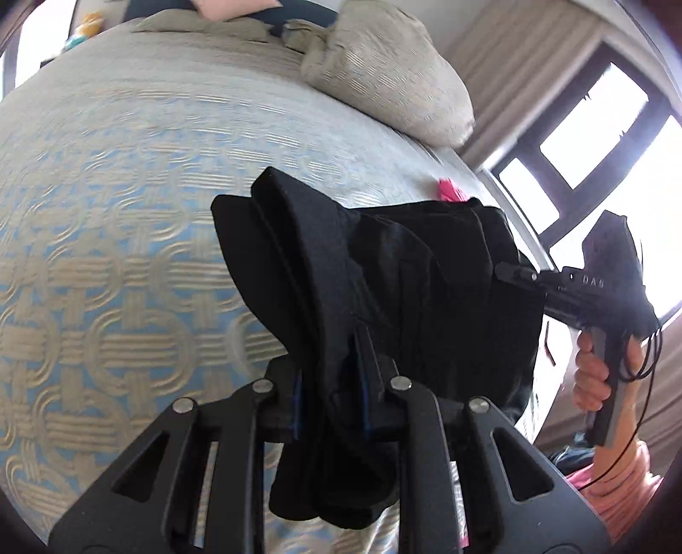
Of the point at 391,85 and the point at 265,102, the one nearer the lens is the point at 265,102.
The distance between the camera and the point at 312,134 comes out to 44 cm.
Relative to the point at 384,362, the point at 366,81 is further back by 52 cm.
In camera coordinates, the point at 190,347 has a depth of 17 cm.
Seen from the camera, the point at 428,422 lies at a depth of 6 cm.
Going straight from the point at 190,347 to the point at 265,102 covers 50 cm.
